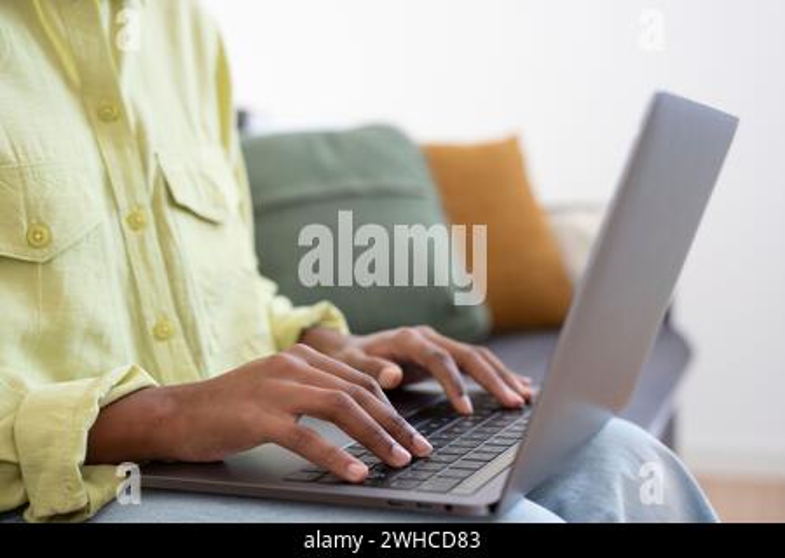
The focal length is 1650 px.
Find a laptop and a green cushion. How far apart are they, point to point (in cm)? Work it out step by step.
Laptop: pixel (573, 370), depth ~ 107.2 cm
Green cushion: pixel (370, 199), depth ~ 207.2 cm
Difference in the image plane ~ 21.5 cm
Depth difference = 207.2 - 107.2 = 100.0 cm
Total distance = sqrt(difference in the image plane**2 + depth difference**2) = sqrt(21.5**2 + 100.0**2) = 102.3 cm
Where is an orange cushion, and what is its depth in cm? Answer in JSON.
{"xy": [508, 231], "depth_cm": 230.6}
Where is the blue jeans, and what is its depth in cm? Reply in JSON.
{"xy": [560, 497], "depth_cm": 122.8}
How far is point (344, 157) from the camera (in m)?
2.114
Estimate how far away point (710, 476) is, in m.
2.889
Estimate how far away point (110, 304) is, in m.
1.291
